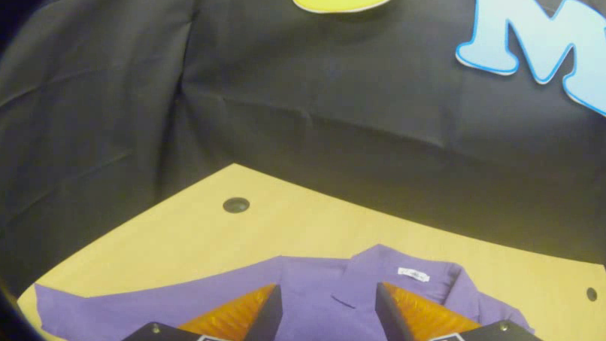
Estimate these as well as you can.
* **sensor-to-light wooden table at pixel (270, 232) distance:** 399 mm
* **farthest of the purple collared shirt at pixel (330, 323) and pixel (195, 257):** Pixel (195, 257)
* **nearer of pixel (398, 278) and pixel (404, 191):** Pixel (398, 278)
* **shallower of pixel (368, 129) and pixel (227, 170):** Pixel (368, 129)
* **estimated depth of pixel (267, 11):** 466 mm
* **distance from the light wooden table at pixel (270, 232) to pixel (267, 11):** 565 mm
